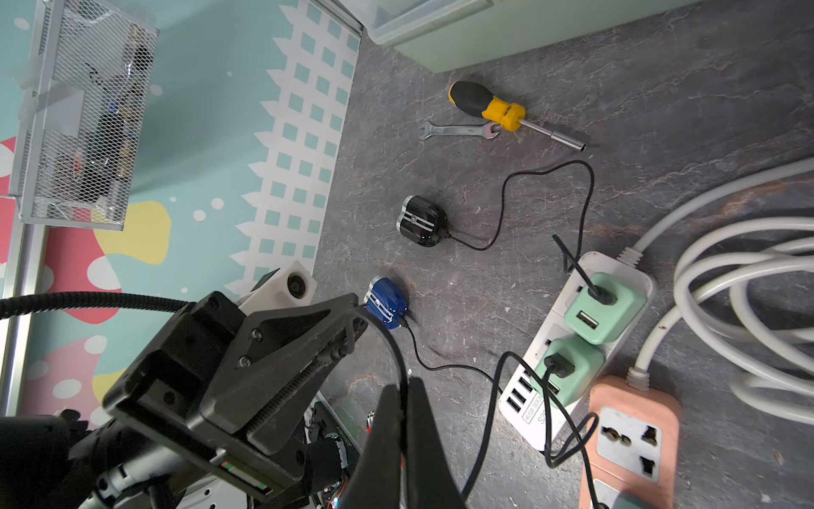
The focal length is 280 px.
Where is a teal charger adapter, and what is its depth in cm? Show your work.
Position in the image: (597, 320)
Endpoints: (583, 337), (623, 282)
Span in pixels = sqrt((623 - 583)**2 + (337 - 282)**2) = 68 px
Actual span ~ 4.0 cm
Distance from the camera = focal length * actual span / span in pixels = 280 * 4.0 / 68 = 16.5 cm
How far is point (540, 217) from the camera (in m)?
0.29
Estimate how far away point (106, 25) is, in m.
0.34
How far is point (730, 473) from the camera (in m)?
0.18
